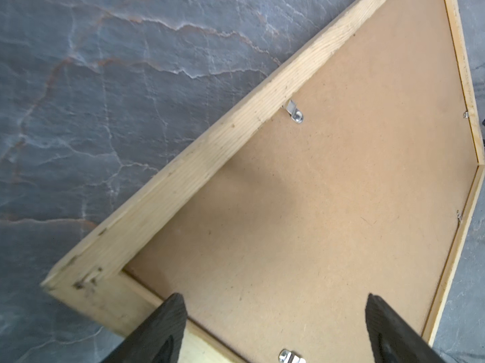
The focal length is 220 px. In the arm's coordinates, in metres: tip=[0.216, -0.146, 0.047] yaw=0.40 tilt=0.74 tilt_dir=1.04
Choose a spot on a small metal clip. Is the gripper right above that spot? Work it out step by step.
Small metal clip: at (295, 114)
Where the gripper would land: (229, 270)
Error right in the image ≈ 0.048 m
Error up in the image ≈ 0.086 m
Image right, in the arm's axes = (cos(yaw), sin(yaw)) = (cos(0.40), sin(0.40)) = (0.921, 0.389)
Image up, in the arm's axes = (-sin(yaw), cos(yaw)) = (-0.389, 0.921)
Move = error right × image right + error up × image up = 0.048 × (0.921, 0.389) + 0.086 × (-0.389, 0.921) = (0.011, 0.098) m
Goal = tip + move = (0.216, -0.146) + (0.011, 0.098) = (0.227, -0.048) m
Distance to move = √(0.011² + 0.098²) = 0.099 m
Lined up (within 0.02 m)? 0.099 ≥ 0.02, so no
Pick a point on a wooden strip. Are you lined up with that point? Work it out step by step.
Wooden strip: at (434, 318)
Where the gripper would land: (229, 270)
Error right in the image ≈ 0.270 m
Error up in the image ≈ -0.128 m
Image right, in the arm's axes = (cos(yaw), sin(yaw)) = (cos(0.40), sin(0.40)) = (0.921, 0.389)
Image up, in the arm's axes = (-sin(yaw), cos(yaw)) = (-0.389, 0.921)
Move = error right × image right + error up × image up = 0.270 × (0.921, 0.389) + (-0.128) × (-0.389, 0.921) = (0.298, -0.013) m
Goal = tip + move = (0.216, -0.146) + (0.298, -0.013) = (0.514, -0.159) m
Distance to move = √(0.298² + (-0.013)²) = 0.298 m
Lined up (within 0.02 m)? 0.298 ≥ 0.02, so no
